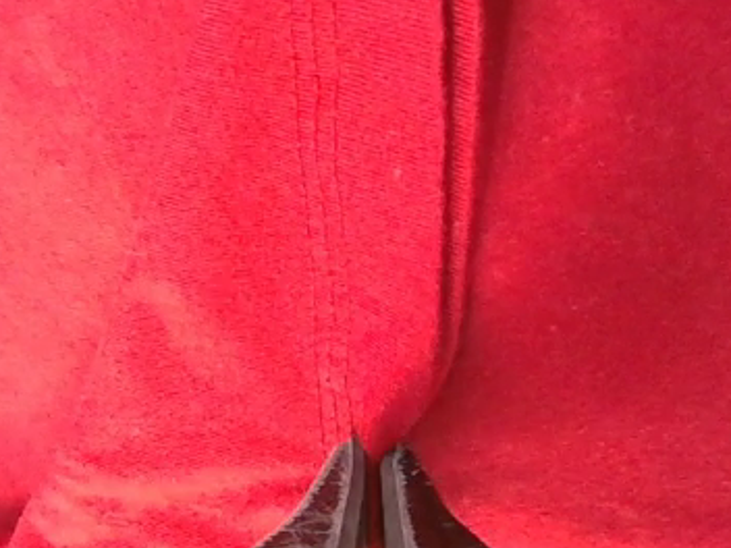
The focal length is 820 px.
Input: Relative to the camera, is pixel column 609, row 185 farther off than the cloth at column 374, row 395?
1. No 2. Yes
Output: 1
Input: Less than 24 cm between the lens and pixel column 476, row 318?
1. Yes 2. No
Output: 1
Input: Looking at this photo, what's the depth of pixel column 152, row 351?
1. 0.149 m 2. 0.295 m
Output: 1
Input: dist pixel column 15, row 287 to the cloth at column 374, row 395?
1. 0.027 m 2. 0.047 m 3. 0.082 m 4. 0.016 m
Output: 3
